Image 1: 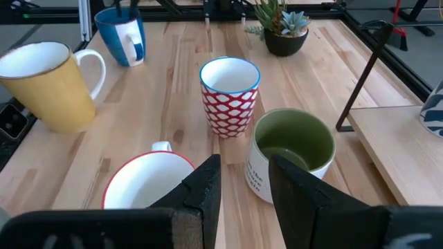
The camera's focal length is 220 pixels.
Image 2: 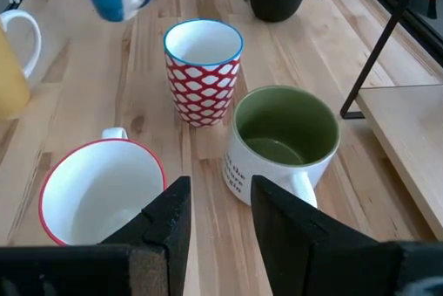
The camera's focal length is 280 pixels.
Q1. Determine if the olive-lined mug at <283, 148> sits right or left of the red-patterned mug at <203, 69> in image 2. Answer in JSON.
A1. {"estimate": "right"}

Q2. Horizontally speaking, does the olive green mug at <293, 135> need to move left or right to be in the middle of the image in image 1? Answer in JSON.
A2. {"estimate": "left"}

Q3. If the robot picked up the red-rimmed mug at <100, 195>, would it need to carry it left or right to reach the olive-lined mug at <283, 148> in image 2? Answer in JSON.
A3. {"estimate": "right"}

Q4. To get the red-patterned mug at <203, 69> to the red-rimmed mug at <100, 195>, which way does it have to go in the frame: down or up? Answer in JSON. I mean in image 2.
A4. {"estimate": "down"}

